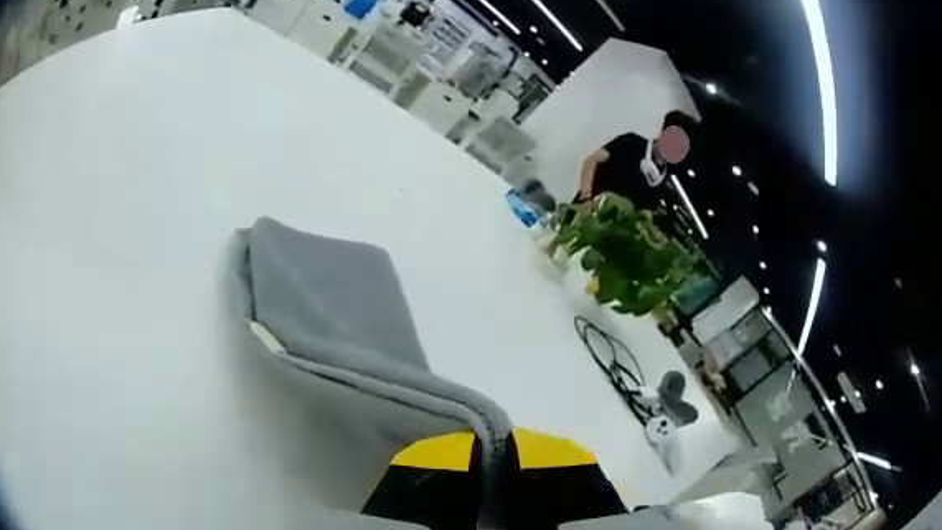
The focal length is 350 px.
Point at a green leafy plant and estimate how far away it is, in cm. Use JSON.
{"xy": [637, 263], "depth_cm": 78.0}
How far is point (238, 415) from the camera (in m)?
0.162
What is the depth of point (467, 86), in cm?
324.5
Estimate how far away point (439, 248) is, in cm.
54.8
